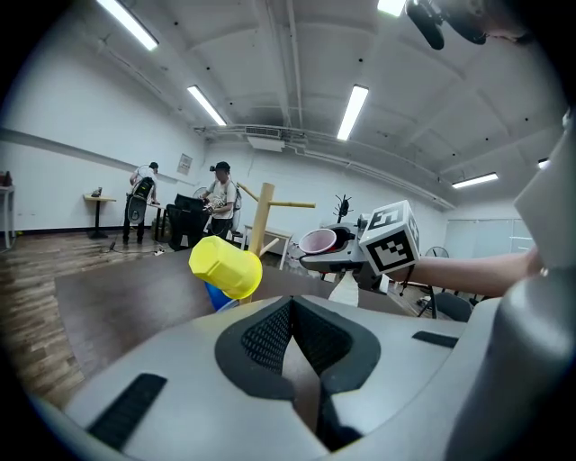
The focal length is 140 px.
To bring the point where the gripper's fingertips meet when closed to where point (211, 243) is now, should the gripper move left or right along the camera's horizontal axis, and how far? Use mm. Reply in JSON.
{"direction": "left", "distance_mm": 92}

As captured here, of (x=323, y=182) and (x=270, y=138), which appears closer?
(x=270, y=138)

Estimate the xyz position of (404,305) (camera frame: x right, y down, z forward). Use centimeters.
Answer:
(223.0, 146.8, 195.0)

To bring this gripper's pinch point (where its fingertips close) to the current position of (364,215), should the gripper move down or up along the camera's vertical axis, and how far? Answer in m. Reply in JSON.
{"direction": "up", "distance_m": 0.077}

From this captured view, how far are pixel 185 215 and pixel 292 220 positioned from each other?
2510mm

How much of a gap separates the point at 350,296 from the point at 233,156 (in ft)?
14.746

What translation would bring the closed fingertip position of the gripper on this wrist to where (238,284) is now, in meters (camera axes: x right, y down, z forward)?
(-0.069, 0.014, 0.044)

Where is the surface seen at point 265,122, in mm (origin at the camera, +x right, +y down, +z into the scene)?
(-622, -2820, 2986)

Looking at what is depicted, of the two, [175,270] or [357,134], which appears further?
[357,134]

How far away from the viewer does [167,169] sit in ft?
8.625

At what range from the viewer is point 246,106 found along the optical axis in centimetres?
244.7

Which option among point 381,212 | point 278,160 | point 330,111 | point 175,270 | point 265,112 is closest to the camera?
point 381,212

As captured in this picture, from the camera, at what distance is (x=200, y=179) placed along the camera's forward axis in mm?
3743

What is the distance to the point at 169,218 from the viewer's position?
4.201 feet

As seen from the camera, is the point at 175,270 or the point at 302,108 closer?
the point at 175,270

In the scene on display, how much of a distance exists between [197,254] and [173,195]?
173.59 inches

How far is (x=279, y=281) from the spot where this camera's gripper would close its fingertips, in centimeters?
54.2

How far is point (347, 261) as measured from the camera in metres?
0.192

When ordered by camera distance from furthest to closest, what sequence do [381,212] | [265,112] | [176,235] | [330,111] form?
[265,112]
[330,111]
[176,235]
[381,212]

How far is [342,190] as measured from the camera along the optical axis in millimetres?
3350

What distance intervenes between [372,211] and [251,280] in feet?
12.691

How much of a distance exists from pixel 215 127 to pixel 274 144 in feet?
6.089

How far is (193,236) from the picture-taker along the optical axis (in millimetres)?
1503

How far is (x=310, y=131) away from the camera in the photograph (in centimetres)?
242.8

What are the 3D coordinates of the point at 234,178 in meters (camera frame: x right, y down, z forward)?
(-1.576, -1.481, 3.657)

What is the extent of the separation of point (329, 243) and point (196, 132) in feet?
15.916

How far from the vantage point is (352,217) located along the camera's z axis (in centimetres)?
332.2
